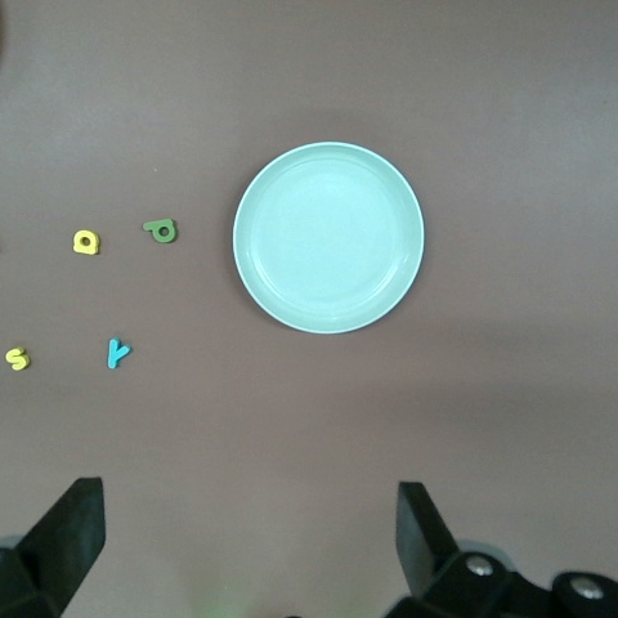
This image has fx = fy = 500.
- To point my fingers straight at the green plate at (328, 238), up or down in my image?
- up
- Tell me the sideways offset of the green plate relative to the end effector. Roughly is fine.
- right 59 mm
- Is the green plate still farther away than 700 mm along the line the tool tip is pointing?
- no
